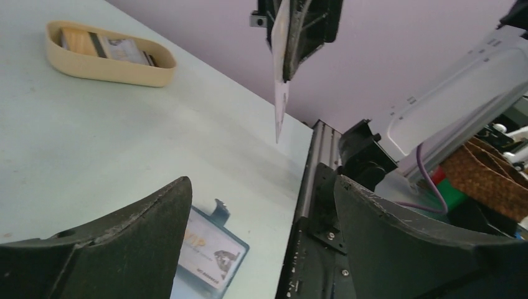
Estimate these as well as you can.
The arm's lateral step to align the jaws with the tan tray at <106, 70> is 0.241 m left.
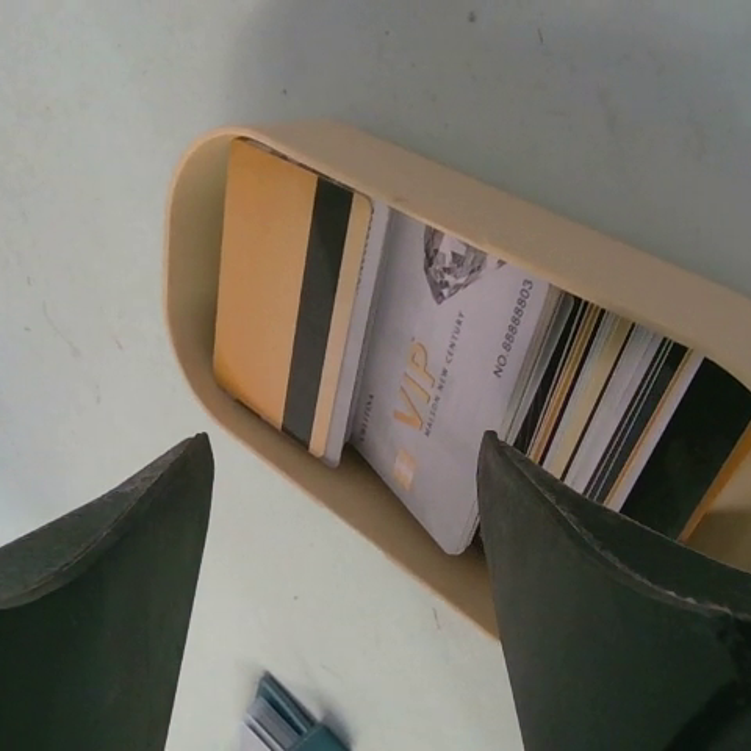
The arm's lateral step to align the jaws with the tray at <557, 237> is 0.050 m right.
